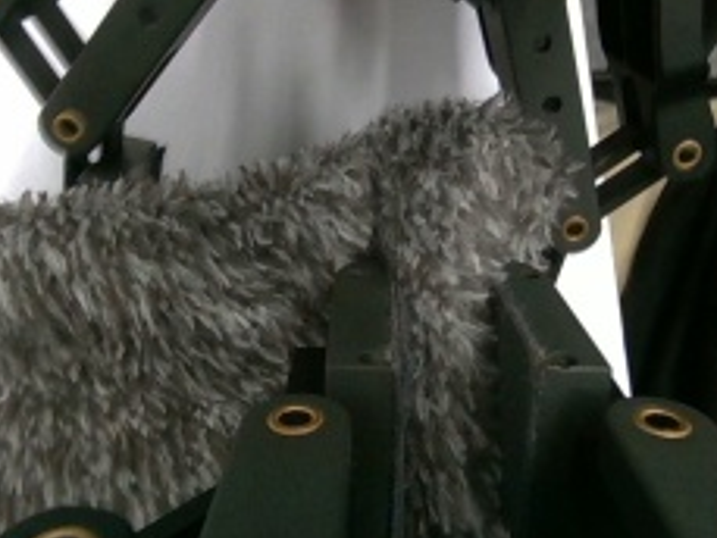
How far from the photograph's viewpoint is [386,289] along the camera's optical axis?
0.091 m

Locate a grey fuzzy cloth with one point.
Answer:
[73, 373]

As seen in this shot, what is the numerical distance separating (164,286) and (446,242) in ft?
0.134

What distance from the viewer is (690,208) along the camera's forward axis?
0.287 meters

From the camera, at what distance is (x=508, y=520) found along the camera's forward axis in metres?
0.082

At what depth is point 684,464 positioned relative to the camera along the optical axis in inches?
2.44

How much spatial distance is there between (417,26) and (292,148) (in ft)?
0.167

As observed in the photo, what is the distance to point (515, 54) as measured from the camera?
4.19 inches

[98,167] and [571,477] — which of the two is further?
[98,167]

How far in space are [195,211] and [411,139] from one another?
3.2 centimetres

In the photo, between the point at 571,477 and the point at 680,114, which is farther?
the point at 680,114

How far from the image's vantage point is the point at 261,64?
182mm

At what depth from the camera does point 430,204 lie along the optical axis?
0.290 ft

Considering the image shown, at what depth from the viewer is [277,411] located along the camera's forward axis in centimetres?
7.1

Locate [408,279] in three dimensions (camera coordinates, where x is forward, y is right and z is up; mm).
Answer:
(89, 7, -1)

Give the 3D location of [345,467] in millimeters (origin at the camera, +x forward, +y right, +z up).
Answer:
(63, -1, -18)

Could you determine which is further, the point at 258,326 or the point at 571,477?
the point at 258,326

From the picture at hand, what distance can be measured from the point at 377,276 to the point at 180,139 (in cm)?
10.0
